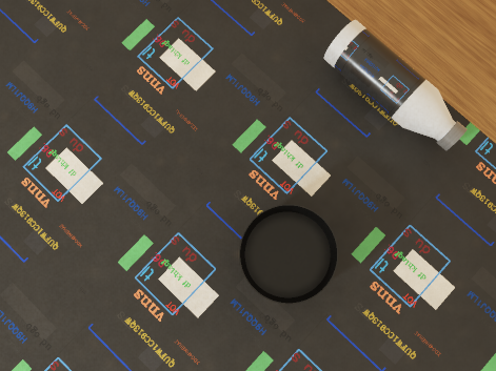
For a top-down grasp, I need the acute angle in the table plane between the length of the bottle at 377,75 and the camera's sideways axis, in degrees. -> 44
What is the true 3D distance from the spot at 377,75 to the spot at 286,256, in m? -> 0.208
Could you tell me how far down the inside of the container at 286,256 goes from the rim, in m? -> 0.048
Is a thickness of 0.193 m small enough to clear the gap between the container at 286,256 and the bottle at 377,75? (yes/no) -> no
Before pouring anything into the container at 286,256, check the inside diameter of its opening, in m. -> 0.092
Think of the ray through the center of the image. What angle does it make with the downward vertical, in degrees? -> 10
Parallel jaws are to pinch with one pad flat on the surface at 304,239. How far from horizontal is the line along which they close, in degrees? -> 90
